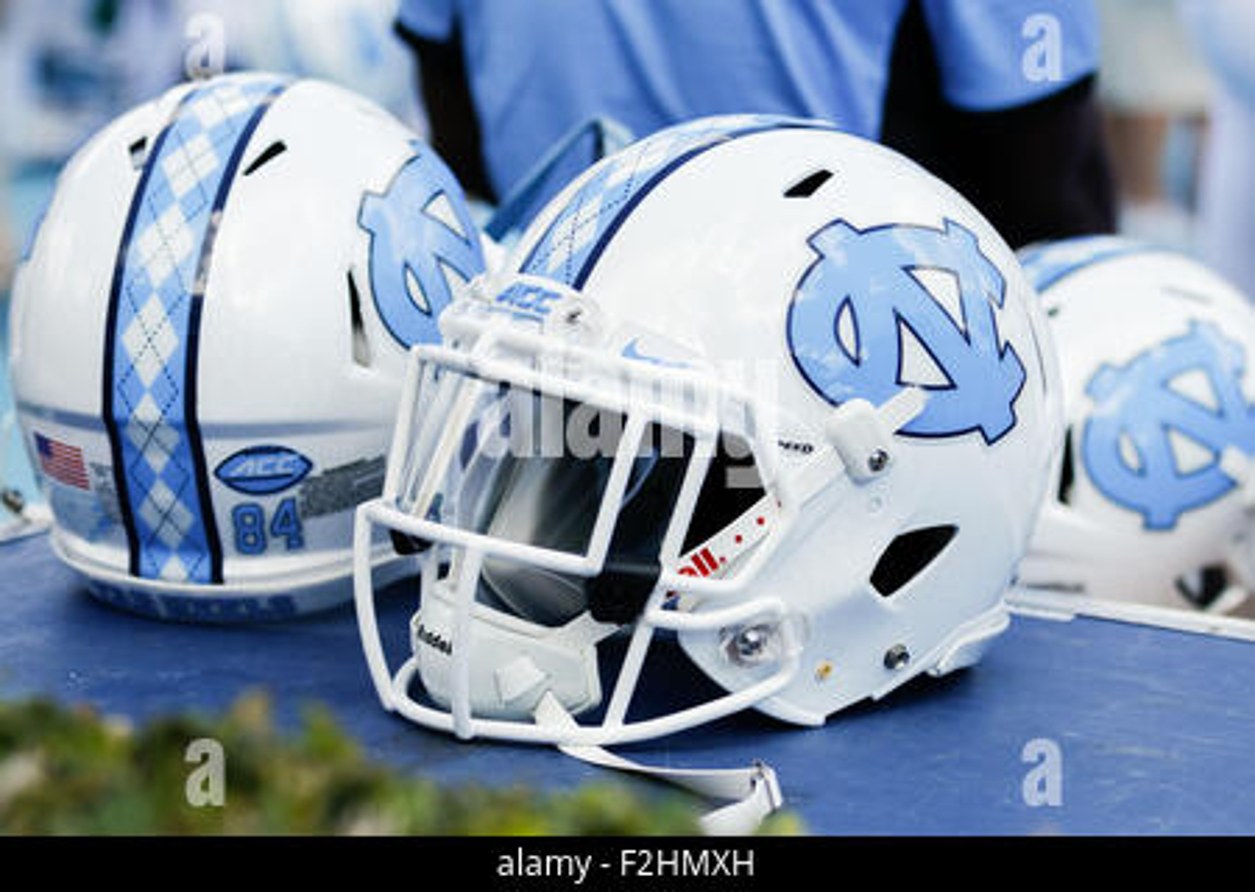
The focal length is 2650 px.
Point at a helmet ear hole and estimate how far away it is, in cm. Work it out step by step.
Location: (910, 558)
Edge pixels: (874, 586), (952, 525)
Size in the image = √((952 − 874)² + (586 − 525)²) = 99 px
Physical size ≈ 4.3 cm
Distance = focal length × physical size ÷ size in the image = 2650 × 4.3 ÷ 99 = 115.1 cm
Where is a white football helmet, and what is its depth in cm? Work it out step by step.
Location: (715, 441)
Edge pixels: (369, 653), (1016, 263)
Size in the image = √((1016 − 369)² + (653 − 263)²) = 755 px
Physical size ≈ 31.7 cm
Distance = focal length × physical size ÷ size in the image = 2650 × 31.7 ÷ 755 = 111.3 cm
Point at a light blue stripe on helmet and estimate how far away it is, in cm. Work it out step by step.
Location: (174, 327)
Edge pixels: (146, 572), (196, 87)
Size in the image = √((196 − 146)² + (572 − 87)²) = 488 px
Physical size ≈ 22.4 cm
Distance = focal length × physical size ÷ size in the image = 2650 × 22.4 ÷ 488 = 121.6 cm
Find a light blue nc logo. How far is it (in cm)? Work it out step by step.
Location: (899, 308)
Edge pixels: (810, 241), (1013, 400)
Size in the image = √((1013 − 810)² + (400 − 241)²) = 258 px
Physical size ≈ 10.8 cm
Distance = focal length × physical size ÷ size in the image = 2650 × 10.8 ÷ 258 = 110.9 cm
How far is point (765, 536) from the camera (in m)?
1.089
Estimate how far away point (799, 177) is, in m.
1.135
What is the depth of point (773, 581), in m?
1.101
